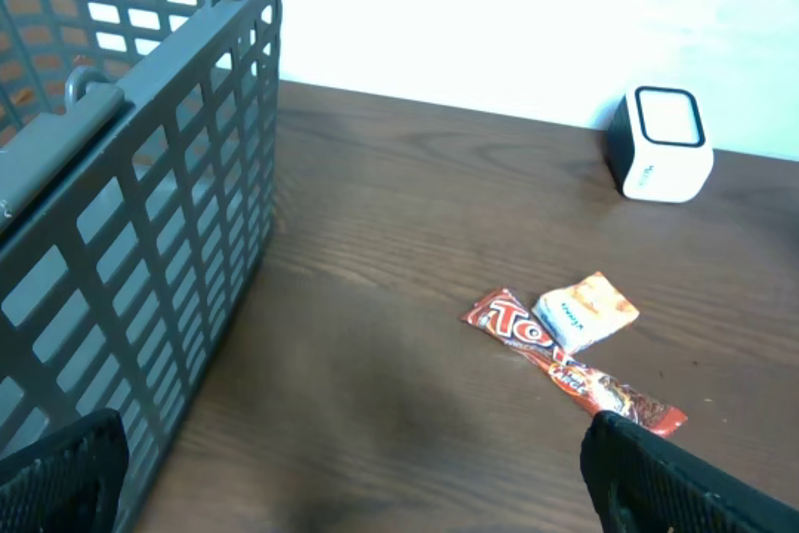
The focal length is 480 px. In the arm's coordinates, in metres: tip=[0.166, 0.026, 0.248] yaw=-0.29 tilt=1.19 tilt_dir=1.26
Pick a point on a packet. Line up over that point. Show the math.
Packet: at (500, 317)
Going straight down, the gripper lands: below the image
Gap right in the image ≈ 0.143 m
Gap up in the image ≈ 0.205 m
Image right, in the arm's axes = (cos(yaw), sin(yaw)) = (cos(-0.29), sin(-0.29)) = (0.958, -0.286)
Image up, in the arm's axes = (-sin(yaw), cos(yaw)) = (0.286, 0.958)
Move = gap right × image right + gap up × image up = 0.143 × (0.958, -0.286) + 0.205 × (0.286, 0.958) = (0.196, 0.155) m
New position = tip + move = (0.166, 0.026) + (0.196, 0.155) = (0.362, 0.181) m
Length of the move = √(0.196² + 0.155²) = 0.250 m
Lined up already (within 0.02 m)? 0.250 ≥ 0.02, so no
